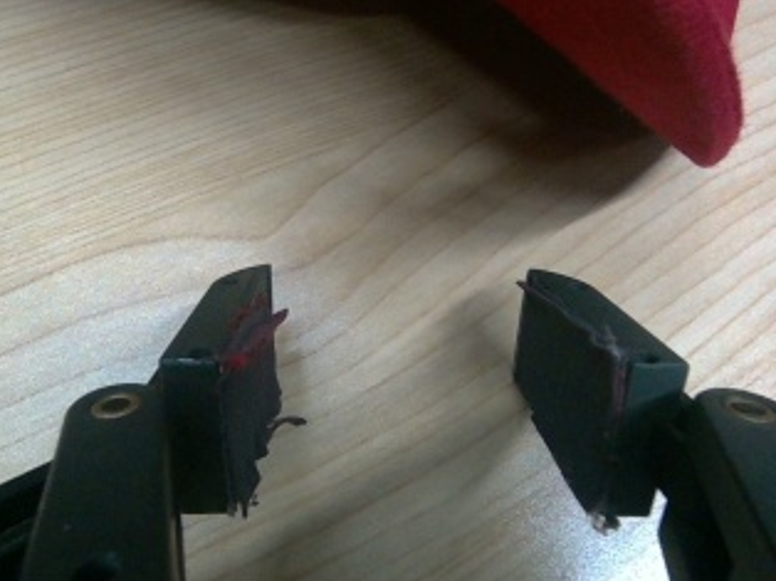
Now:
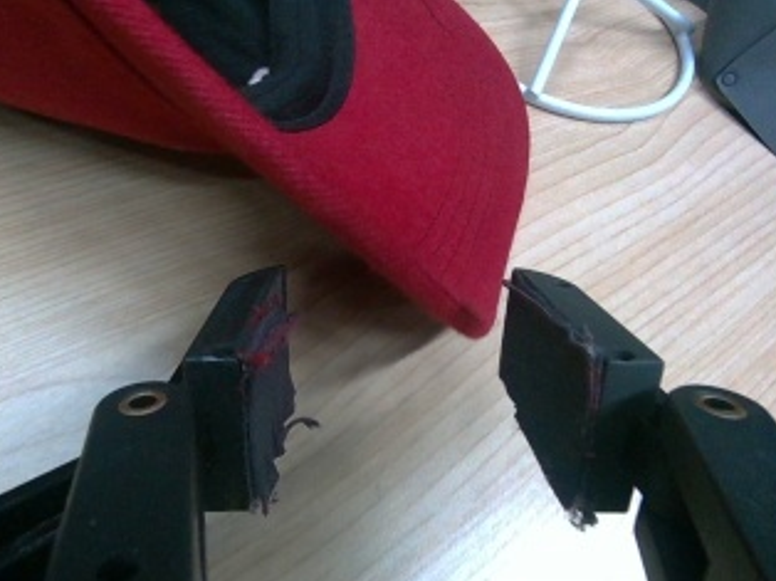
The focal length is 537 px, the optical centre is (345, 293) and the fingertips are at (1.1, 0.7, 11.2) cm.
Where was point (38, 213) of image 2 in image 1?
[128, 59]
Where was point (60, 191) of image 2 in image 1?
[154, 34]
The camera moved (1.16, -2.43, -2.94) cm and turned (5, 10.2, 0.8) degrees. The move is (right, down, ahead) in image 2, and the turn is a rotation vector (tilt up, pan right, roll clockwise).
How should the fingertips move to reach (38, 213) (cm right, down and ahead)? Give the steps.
Same point in image 1: (128, 59)
Lens distortion: small
With the camera's turn undone = (128, 59) rotated by (-5, -10.2, -0.8) degrees = (14, 98)
Parallax in y = 98 - 213 = -115 px
Pixels from centre = 98 - 293 = -195 px
Depth = (focal length · move down - pixels from centre · move ahead) / parallax = (537 · (-2.43) - (-195) · (-2.94)) / (-115) = (-1304.91 - 573.3) / (-115) = -1878.21 / (-115) = 16.3 cm
Right of the camera = (x - centre x) · depth / focal length = (38 - 345) · 16.3 / 537 = -9.3 cm
Down from the camera = (y - centre y) · depth / focal length = (213 - 293) · 16.3 / 537 = -2.4 cm
Offset = (right, down, depth) - fingertips = (-9.3, -2.4, 16.3) - (1.1, 0.7, 11.2) = (-10.4, -3.1, 5.1) cm
If I closed now, would that point be between the fingertips? no
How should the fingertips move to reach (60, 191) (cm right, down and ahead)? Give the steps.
Same point in image 1: (154, 34)
Lens distortion: small
With the camera's turn undone = (154, 34) rotated by (-5, -10.2, -0.8) degrees = (44, 74)
Parallax in y = 74 - 191 = -117 px
Pixels from centre = 74 - 293 = -219 px
Depth = (focal length · move down - pixels from centre · move ahead) / parallax = (537 · (-2.43) - (-219) · (-2.94)) / (-117) = (-1304.91 - 643.86) / (-117) = -1948.77 / (-117) = 16.7 cm
Right of the camera = (x - centre x) · depth / focal length = (60 - 345) · 16.7 / 537 = -8.9 cm
Down from the camera = (y - centre y) · depth / focal length = (191 - 293) · 16.7 / 537 = -3.2 cm
Offset = (right, down, depth) - fingertips = (-8.9, -3.2, 16.7) - (1.1, 0.7, 11.2) = (-10.0, -3.9, 5.5) cm
If I closed now, would that point be between the fingertips? no
